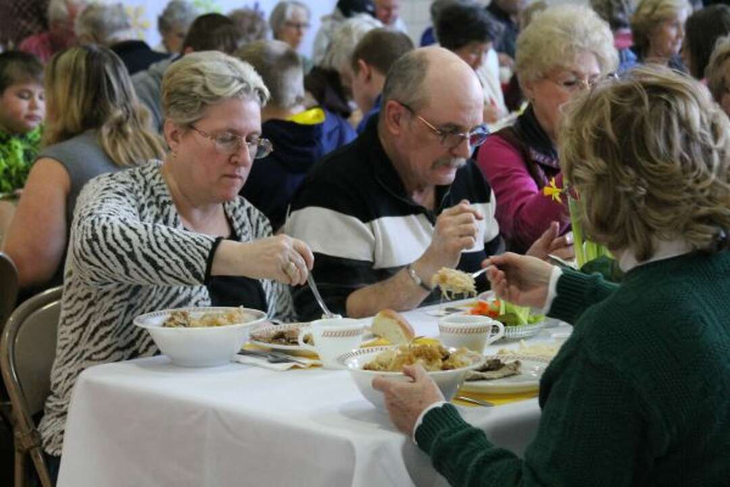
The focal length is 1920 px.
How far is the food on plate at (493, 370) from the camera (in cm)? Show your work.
Opposite edges: (468, 373), (521, 367)
Physical size ~ 9.7 cm
Size in the image = sqrt((521 - 468)**2 + (373 - 367)**2) = 53 px
Depth = focal length * physical size / size in the image = 1920 * 9.7 / 53 = 351.4 cm
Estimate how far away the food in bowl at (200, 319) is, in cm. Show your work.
Opposite edges: (164, 320), (246, 316)
Physical size ~ 16.8 cm
Size in the image = sqrt((246 - 164)**2 + (320 - 316)**2) = 82 px
Depth = focal length * physical size / size in the image = 1920 * 16.8 / 82 = 393.4 cm
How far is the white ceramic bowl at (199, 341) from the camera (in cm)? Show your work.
Opposite edges: (135, 325), (266, 316)
Physical size ~ 26.1 cm
Size in the image = sqrt((266 - 135)**2 + (325 - 316)**2) = 131 px
Depth = focal length * physical size / size in the image = 1920 * 26.1 / 131 = 382.5 cm
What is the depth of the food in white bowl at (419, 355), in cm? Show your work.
Opposite edges: (366, 362), (476, 360)
Physical size ~ 19.2 cm
Size in the image = sqrt((476 - 366)**2 + (362 - 360)**2) = 110 px
Depth = focal length * physical size / size in the image = 1920 * 19.2 / 110 = 335.1 cm
